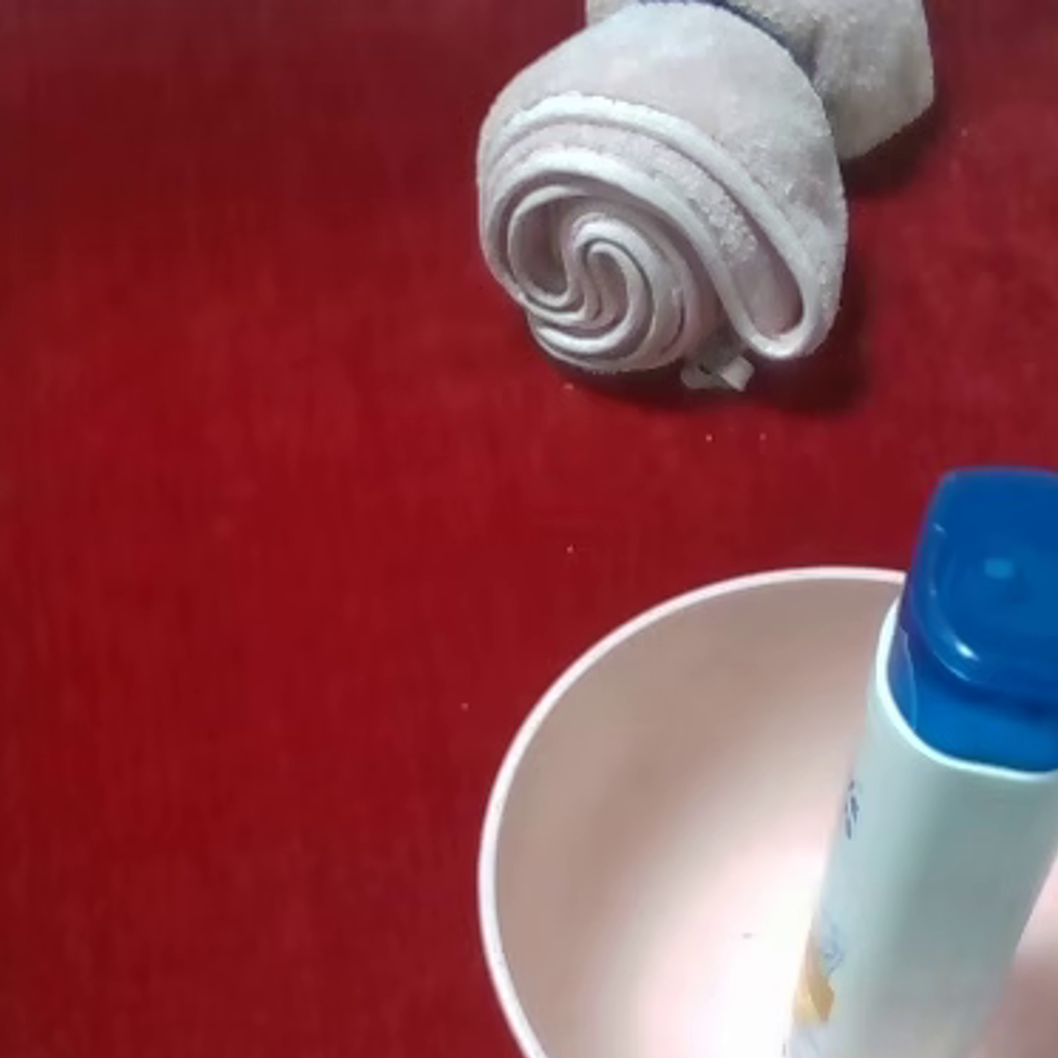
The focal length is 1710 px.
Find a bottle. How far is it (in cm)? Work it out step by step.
Location: (1014, 631)
Opposite edges: (848, 781), (1052, 859)
Size in the image = sqrt((1052 - 848)^2 + (859 - 781)^2) = 218 px
Physical size: about 3.1 cm
Depth = focal length * physical size / size in the image = 1710 * 3.1 / 218 = 24.3 cm
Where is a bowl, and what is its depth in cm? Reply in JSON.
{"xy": [667, 792], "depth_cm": 37.1}
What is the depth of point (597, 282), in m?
0.439
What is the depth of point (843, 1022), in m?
0.303
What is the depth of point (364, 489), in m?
0.449
